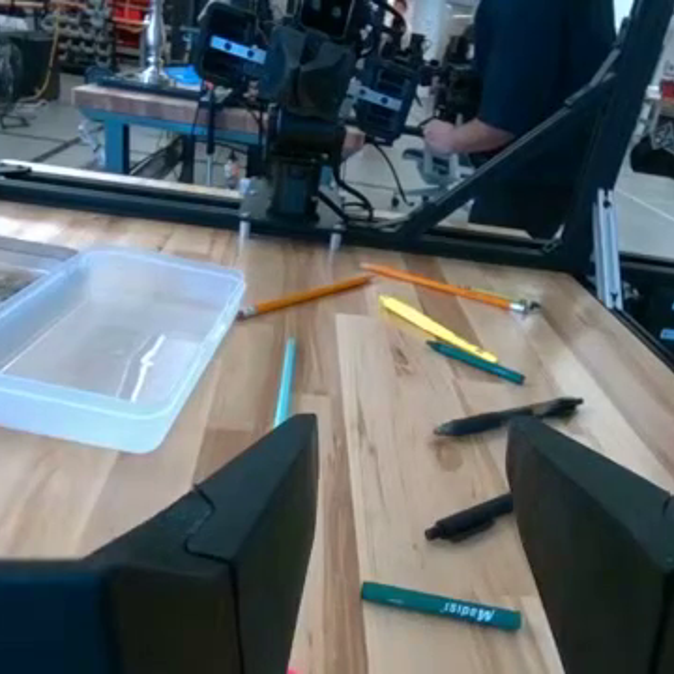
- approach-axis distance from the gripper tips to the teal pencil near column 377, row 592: 12.6 centimetres
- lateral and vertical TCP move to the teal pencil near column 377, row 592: 0.6 centimetres to the left / 14.8 centimetres down
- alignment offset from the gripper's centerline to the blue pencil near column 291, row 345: 7.3 centimetres to the left / 11.4 centimetres down
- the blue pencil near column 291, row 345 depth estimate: 49.0 centimetres
